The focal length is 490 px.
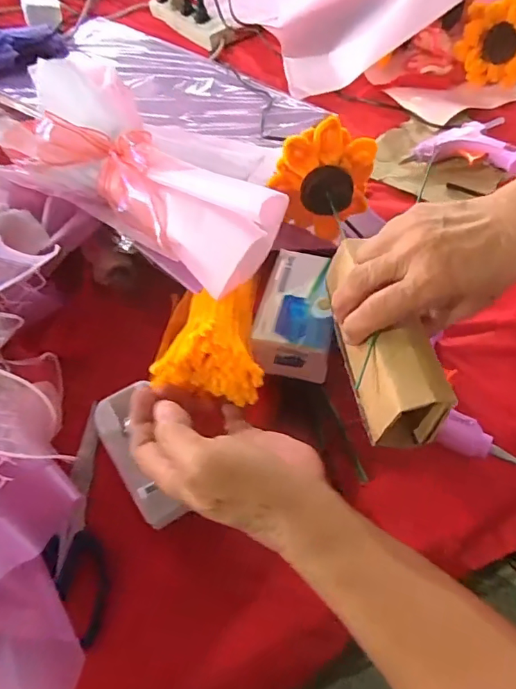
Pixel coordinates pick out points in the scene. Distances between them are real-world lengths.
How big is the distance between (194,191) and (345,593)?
1.032 feet

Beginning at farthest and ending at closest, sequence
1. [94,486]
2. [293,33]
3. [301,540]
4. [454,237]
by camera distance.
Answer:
1. [293,33]
2. [94,486]
3. [454,237]
4. [301,540]

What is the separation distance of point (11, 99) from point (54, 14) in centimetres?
25.1

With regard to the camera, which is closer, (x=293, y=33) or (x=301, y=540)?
(x=301, y=540)

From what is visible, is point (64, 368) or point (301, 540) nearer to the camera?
point (301, 540)

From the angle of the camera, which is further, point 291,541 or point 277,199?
point 277,199

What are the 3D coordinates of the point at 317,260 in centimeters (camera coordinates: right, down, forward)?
(5.6, -7.6, 42.9)

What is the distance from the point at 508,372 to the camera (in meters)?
0.40

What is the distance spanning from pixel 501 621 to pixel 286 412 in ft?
0.68

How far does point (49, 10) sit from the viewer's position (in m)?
0.84

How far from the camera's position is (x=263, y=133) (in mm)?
637

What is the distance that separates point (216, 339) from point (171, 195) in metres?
0.16

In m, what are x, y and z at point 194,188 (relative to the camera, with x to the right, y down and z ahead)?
(-0.050, -0.131, 0.409)

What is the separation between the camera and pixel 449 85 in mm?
670

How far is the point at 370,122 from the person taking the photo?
2.108 feet

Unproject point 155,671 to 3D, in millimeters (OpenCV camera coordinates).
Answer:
(-62, 205, 327)

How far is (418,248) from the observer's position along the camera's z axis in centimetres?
28.5

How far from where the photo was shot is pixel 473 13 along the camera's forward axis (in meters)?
0.62

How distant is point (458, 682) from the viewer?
0.22 metres

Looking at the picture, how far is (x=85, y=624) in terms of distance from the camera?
1.095 feet

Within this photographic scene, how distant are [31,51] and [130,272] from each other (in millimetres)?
543

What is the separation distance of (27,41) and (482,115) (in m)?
0.70

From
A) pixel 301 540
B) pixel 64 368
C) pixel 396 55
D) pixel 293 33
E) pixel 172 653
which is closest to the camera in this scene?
pixel 301 540
